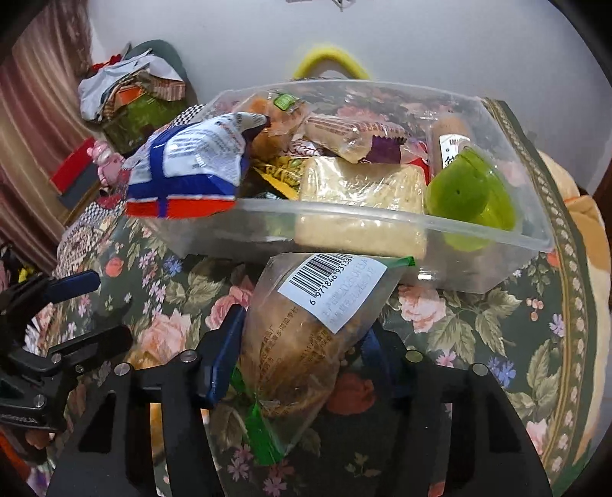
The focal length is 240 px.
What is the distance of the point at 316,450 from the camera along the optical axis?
0.090m

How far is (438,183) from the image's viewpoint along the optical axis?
9.9 centimetres

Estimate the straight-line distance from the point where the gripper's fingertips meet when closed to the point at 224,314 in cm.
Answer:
5.4

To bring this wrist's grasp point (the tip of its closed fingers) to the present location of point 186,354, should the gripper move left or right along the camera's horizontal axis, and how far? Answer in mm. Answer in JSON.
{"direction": "left", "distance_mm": 43}

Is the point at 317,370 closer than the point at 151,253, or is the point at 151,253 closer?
the point at 317,370

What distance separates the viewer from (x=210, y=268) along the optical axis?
174 mm

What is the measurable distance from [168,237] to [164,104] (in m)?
1.418

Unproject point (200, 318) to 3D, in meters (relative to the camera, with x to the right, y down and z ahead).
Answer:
(-0.068, 0.044, 0.150)

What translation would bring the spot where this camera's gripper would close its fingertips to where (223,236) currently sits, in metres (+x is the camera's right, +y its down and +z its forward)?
(-0.047, -0.047, 0.011)

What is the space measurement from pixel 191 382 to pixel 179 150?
3.79 inches

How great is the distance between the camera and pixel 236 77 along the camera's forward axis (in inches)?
41.62

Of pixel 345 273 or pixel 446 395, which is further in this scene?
pixel 345 273

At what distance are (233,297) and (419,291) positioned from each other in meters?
0.121

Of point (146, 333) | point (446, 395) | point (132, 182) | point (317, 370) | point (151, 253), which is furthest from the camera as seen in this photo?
point (151, 253)

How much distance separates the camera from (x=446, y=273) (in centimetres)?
11.2

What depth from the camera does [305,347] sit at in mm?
83

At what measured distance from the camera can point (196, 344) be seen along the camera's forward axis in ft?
0.455

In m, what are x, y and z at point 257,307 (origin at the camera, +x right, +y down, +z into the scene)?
(-0.018, 0.022, 0.097)

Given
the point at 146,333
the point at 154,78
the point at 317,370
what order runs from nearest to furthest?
the point at 317,370 → the point at 146,333 → the point at 154,78

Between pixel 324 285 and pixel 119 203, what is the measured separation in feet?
2.638

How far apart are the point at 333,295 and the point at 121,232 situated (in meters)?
0.264

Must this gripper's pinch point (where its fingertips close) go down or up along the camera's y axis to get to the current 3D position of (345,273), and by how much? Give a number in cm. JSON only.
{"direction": "up", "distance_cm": 2.9}

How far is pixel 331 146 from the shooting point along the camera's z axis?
0.126 meters

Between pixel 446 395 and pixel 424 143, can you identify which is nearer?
pixel 446 395

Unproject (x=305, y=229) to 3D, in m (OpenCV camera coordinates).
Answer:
(0.003, -0.011, 0.109)

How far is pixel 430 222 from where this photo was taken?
3.15 inches

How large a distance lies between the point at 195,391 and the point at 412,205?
0.126 meters
